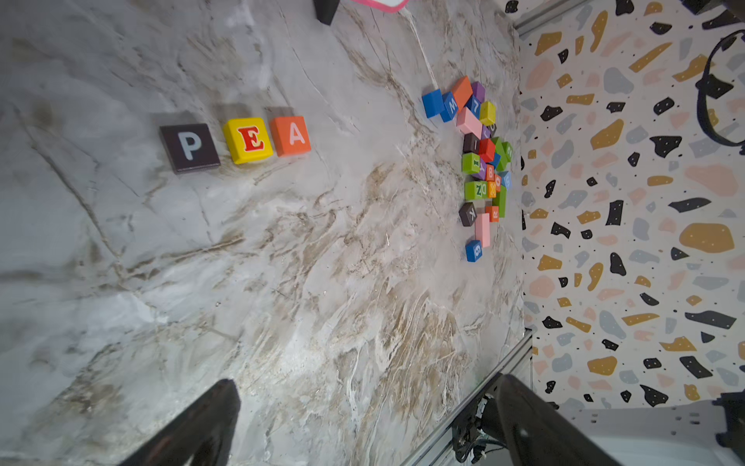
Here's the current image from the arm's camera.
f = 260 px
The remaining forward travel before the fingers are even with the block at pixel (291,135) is 191 mm.
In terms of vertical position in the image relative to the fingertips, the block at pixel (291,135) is further up.
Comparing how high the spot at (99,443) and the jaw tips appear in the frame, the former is lower.
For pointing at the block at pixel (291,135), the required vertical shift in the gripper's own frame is up.
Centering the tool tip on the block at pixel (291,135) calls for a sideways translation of 70 mm left.
